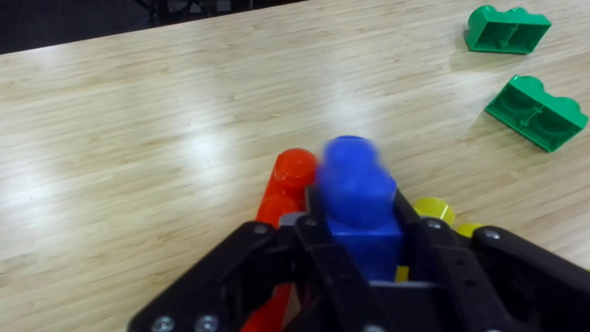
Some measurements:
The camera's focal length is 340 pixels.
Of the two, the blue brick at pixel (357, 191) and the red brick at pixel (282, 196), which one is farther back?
The red brick

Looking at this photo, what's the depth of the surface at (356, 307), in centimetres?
Approx. 7.6 centimetres

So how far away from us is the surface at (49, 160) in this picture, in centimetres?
Approx. 23.8 centimetres

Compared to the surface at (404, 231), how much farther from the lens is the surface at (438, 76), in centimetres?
Approx. 17.3 centimetres

